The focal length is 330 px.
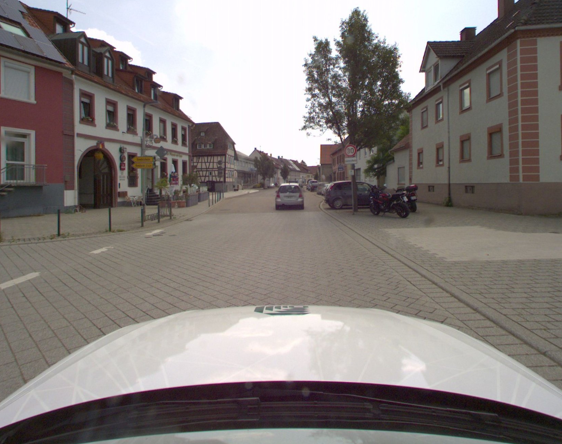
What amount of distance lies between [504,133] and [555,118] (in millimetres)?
1714

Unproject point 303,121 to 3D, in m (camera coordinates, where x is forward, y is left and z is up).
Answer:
(16.23, -1.13, 5.01)

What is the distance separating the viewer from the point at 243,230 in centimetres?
1154

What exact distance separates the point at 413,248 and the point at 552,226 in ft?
19.5

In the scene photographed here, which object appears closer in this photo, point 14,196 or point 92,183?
point 14,196

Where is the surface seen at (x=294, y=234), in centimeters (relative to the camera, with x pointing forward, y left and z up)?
(1011, -40, -35)

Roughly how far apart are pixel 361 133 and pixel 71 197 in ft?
53.7

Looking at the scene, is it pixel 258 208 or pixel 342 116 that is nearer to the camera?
pixel 342 116

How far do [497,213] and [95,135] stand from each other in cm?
2173

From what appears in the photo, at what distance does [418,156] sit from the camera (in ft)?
77.2

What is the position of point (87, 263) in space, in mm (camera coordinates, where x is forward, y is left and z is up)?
(6716, 3867, -788)

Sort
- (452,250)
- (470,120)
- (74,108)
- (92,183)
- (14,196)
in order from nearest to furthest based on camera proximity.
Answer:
(452,250) < (14,196) < (470,120) < (74,108) < (92,183)

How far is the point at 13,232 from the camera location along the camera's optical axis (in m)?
11.0

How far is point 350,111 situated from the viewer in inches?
577

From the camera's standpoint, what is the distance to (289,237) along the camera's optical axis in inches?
382

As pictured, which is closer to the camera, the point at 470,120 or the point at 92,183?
the point at 470,120

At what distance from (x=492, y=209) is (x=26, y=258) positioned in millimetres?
16911

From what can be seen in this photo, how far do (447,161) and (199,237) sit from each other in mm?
15659

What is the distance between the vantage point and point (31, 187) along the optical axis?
15330 mm

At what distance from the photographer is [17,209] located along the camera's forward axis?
1497 centimetres

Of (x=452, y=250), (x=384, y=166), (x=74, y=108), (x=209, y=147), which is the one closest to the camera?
(x=452, y=250)

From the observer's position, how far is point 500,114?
1384 cm

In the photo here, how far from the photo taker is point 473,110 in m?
15.9
